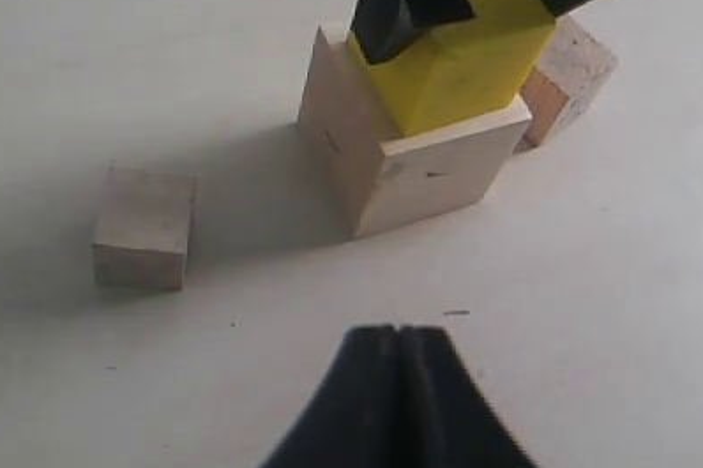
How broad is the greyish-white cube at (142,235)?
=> roughly 3.8cm
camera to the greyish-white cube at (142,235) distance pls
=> roughly 37.6cm
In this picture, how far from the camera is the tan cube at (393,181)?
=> roughly 40.2cm
